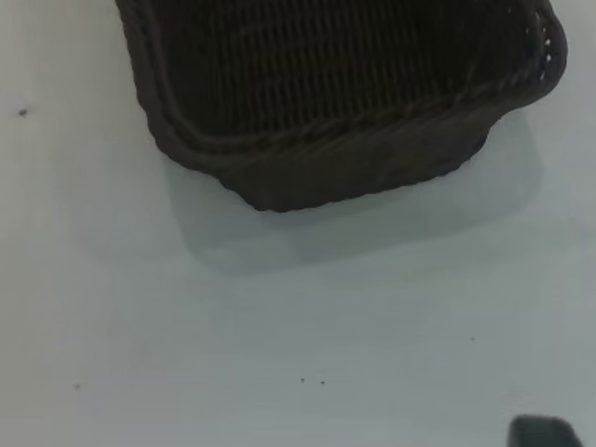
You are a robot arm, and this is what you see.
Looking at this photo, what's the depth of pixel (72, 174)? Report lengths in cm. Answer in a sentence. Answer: The camera sees pixel (72, 174) at a depth of 52.0 cm.
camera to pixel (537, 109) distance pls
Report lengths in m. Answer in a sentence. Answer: The depth of pixel (537, 109) is 0.539 m.
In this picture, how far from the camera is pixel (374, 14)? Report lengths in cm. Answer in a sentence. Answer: The estimated depth of pixel (374, 14) from the camera is 56.7 cm.
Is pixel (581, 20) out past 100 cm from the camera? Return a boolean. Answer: false
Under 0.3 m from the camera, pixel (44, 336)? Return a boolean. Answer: false
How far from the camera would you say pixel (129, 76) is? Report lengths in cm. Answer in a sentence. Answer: Relative to the camera, pixel (129, 76) sits at a depth of 55.4 cm.
